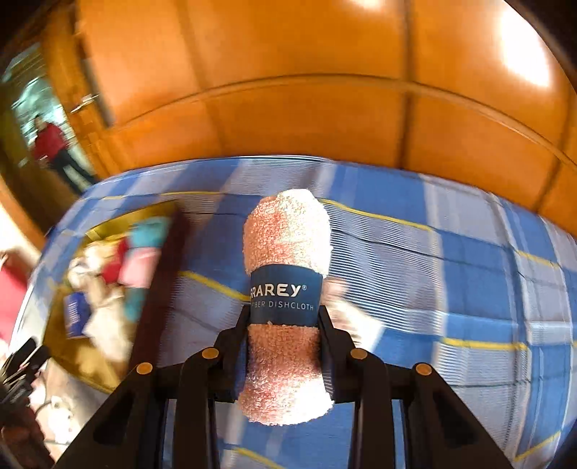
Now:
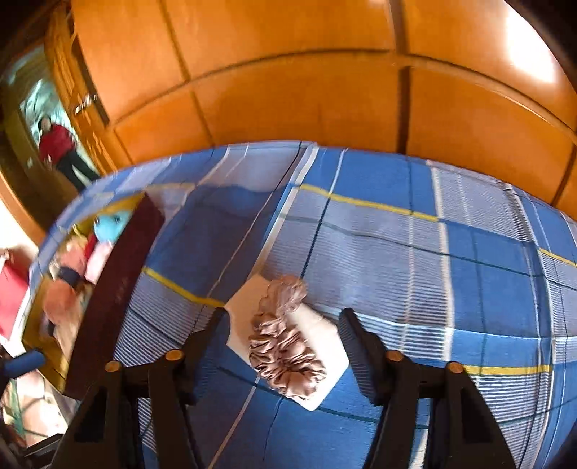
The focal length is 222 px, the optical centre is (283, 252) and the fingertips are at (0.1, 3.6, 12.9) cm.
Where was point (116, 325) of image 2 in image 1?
[161, 325]
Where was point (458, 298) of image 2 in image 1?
[450, 291]
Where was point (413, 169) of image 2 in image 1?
[412, 184]
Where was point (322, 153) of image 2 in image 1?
[335, 169]
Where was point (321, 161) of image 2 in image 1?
[335, 177]
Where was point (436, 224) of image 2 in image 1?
[431, 232]
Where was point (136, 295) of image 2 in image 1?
[179, 296]
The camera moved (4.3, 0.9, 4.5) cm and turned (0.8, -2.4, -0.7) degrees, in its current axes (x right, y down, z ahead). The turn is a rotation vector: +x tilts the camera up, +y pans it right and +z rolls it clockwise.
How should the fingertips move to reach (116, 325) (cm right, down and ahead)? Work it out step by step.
In image 1: (161, 325)
Lens distortion: too large to triangulate
Depth by eye ≈ 17.4 cm
Right of the camera ≈ -17.5 cm
Down from the camera ≈ 7.7 cm
From the fingertips = (right, down, depth) - fingertips = (-17.5, 7.7, 17.4) - (0.1, 3.6, 12.9) = (-17.6, 4.1, 4.5) cm
Would the fingertips close on that exact spot? no
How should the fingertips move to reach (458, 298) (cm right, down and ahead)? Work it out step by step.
In image 1: (450, 291)
Lens distortion: too large to triangulate
Depth by eye ≈ 14.4 cm
Right of the camera ≈ 15.1 cm
Down from the camera ≈ 4.0 cm
From the fingertips = (right, down, depth) - fingertips = (15.1, 4.0, 14.4) - (0.1, 3.6, 12.9) = (15.0, 0.4, 1.5) cm
Would the fingertips close on that exact spot? no
